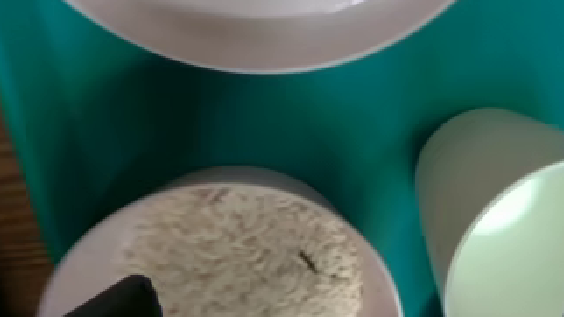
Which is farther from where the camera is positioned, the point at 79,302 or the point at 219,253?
the point at 219,253

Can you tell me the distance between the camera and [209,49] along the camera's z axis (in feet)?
0.645

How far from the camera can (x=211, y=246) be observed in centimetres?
22.9

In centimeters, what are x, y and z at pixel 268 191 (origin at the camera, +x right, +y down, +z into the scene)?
(-0.4, 1.1, 20.0)

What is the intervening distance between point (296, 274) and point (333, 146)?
0.170 feet

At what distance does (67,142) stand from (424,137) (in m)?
0.136

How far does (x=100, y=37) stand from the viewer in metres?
0.212

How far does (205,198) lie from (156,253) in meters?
0.029

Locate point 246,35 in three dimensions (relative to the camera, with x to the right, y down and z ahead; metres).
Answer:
(-0.012, -0.043, 0.200)

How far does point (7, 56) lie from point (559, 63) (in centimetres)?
20.2

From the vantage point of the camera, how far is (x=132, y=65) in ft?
0.707

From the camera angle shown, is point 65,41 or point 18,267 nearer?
point 65,41

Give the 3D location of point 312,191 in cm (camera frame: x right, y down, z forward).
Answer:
(1.2, 1.2, 22.0)

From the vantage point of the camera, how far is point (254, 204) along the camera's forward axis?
0.222 m

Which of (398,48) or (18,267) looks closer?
(398,48)

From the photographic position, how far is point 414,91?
0.713 feet

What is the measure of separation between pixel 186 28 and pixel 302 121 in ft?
0.183

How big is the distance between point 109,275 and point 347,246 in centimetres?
8.6

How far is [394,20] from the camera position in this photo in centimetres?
19.3

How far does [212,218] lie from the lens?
0.226 m

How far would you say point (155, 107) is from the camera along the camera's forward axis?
0.221 meters
